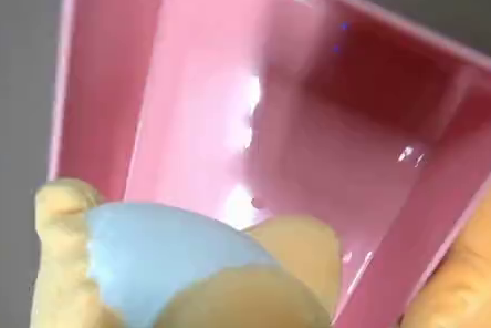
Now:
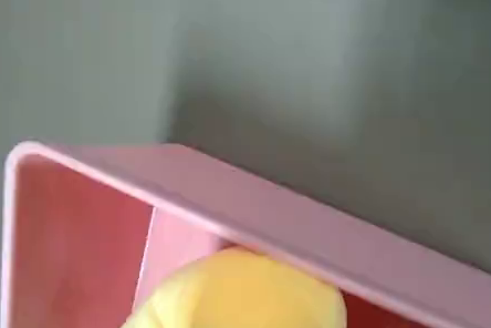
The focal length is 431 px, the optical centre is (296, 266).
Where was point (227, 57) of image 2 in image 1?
out of view
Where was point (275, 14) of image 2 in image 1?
out of view
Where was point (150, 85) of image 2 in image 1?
out of view
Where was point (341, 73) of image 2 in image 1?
out of view
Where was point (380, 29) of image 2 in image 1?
out of view
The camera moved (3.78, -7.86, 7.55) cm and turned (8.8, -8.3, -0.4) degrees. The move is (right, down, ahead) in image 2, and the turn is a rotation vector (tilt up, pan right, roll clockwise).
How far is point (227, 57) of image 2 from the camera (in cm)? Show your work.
Match in image 1: out of view, so can't triangulate
Depth ≈ 22.6 cm
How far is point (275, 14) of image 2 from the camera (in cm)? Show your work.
Match in image 1: out of view, so can't triangulate
Depth ≈ 21.4 cm
